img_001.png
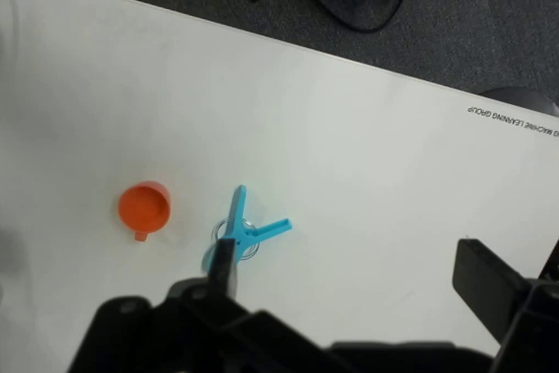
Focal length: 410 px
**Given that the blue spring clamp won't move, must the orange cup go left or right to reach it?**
right

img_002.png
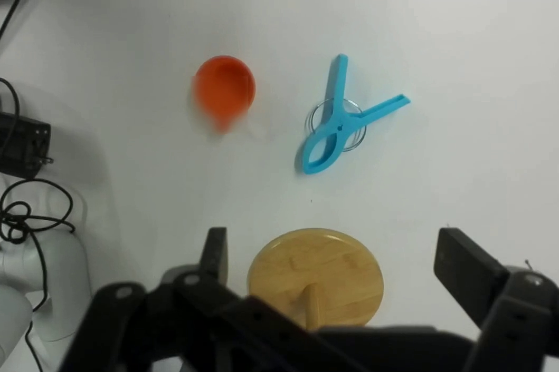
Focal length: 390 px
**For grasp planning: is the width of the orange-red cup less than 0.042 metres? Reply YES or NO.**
NO

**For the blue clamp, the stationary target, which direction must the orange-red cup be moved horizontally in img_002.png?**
right

